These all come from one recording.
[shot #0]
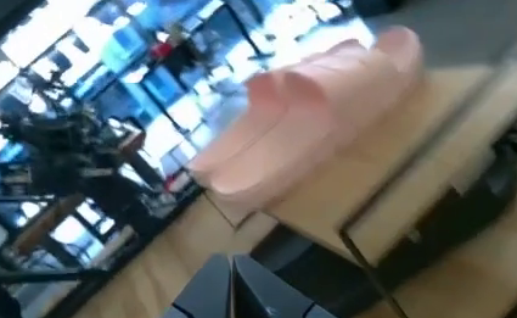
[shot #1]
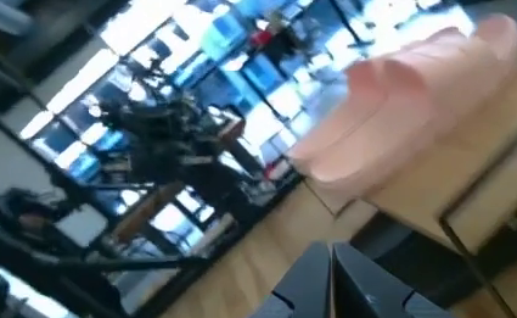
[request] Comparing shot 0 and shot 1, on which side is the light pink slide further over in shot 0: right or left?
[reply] left
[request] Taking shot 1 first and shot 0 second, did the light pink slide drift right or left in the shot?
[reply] left
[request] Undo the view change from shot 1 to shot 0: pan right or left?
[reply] left
